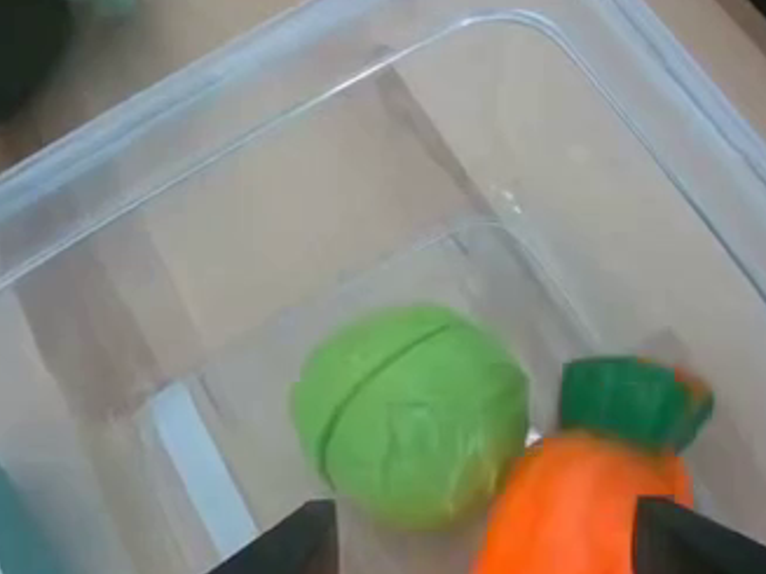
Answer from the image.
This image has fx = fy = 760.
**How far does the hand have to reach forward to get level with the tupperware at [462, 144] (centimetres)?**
Close to 13.3 centimetres.

